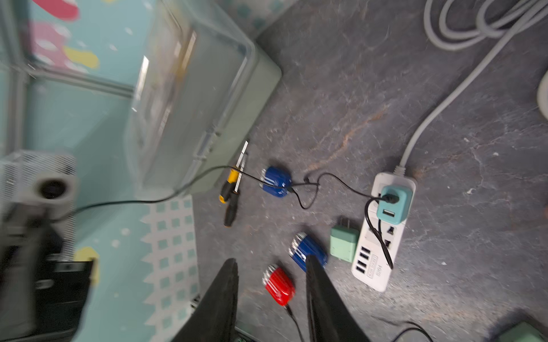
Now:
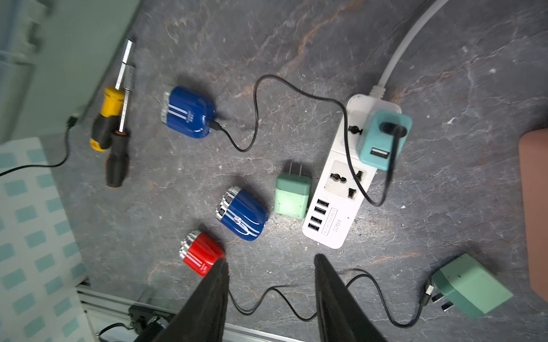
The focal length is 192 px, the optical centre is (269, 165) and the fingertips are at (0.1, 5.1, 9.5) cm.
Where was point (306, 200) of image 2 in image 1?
[353, 247]
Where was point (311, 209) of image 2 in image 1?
[357, 255]
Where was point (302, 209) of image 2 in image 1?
[350, 254]
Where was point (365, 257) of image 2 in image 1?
[416, 310]
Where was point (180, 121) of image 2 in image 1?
[269, 186]
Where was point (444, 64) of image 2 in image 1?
[452, 150]
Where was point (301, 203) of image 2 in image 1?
[349, 249]
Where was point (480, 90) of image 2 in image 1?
[489, 168]
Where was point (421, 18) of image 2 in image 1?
[424, 121]
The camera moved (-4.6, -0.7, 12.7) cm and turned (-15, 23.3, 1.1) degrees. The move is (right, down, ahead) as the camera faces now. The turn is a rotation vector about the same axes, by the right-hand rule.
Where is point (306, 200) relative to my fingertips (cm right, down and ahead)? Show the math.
In image 1: (353, 247)
Lens distortion: small
Without the rotation = (353, 247) rotated by (15, -23.3, -1.1) degrees = (268, 187)
Shift in x = 268 - 306 = -38 px
Pixels from centre = 268 - 269 = -1 px
Depth = (focal length * move right - pixels from centre * move ahead) / shift = (192 * (-4.6) - (-1) * 12.7) / (-38) = (-883.2 - (-12.7)) / (-38) = -870.5 / (-38) = 22.9 cm
Right of the camera: about 4.4 cm
Down from the camera: about 3.9 cm
Offset = (right, down, depth) - fingertips = (4.4, 3.9, 22.9) - (0.1, 5.1, 9.5) = (4.3, -1.2, 13.4) cm
Between the fingers? no
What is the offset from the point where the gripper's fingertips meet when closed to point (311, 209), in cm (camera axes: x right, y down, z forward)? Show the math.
In image 1: (357, 255)
Lens distortion: small
Without the rotation = (357, 255) rotated by (15, -23.3, -1.1) degrees = (271, 193)
Shift in x = 271 - 311 = -40 px
Pixels from centre = 271 - 269 = 2 px
Depth = (focal length * move right - pixels from centre * move ahead) / shift = (192 * (-4.6) - 2 * 12.7) / (-40) = (-883.2 - 25.4) / (-40) = -908.6 / (-40) = 22.7 cm
Right of the camera: about 5.0 cm
Down from the camera: about 4.9 cm
Offset = (right, down, depth) - fingertips = (5.0, 4.9, 22.7) - (0.1, 5.1, 9.5) = (4.9, -0.2, 13.2) cm
Between the fingers? no
